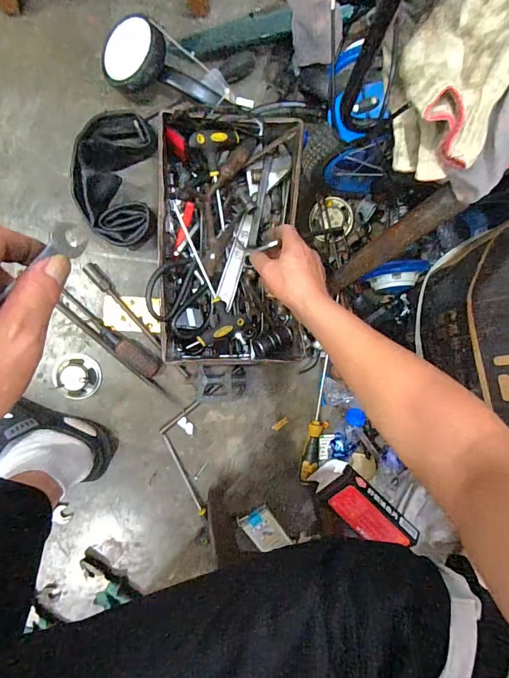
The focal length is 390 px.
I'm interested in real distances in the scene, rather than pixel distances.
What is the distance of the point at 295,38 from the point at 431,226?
416mm

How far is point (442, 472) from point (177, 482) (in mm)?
501

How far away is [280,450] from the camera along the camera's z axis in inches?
28.04

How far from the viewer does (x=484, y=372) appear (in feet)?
1.36

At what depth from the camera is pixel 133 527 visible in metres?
0.69

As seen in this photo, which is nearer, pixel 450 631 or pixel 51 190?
pixel 450 631

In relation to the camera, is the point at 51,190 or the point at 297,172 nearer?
the point at 297,172

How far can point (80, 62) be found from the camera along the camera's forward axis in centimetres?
64.6

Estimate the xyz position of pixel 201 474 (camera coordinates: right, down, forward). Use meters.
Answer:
(-0.094, 0.241, 0.693)

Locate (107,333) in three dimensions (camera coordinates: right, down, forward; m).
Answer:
(-0.242, -0.009, 0.649)

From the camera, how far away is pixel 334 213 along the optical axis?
26.22 inches

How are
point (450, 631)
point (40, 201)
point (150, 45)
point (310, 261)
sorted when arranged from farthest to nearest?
point (40, 201), point (150, 45), point (310, 261), point (450, 631)

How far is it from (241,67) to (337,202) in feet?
0.89

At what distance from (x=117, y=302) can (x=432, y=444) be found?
20.62 inches

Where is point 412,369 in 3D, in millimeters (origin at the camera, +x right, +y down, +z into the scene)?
(140, 27, 343)

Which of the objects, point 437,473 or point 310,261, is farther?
point 310,261

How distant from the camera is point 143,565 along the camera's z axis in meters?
0.69

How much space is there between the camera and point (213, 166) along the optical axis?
1.905ft

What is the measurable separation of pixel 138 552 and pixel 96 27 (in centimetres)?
88.1

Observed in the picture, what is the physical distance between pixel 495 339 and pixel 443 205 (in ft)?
0.49

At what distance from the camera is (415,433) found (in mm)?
325

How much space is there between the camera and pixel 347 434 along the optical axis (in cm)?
65.9

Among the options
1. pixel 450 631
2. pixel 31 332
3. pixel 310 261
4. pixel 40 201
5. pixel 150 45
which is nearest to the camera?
pixel 31 332
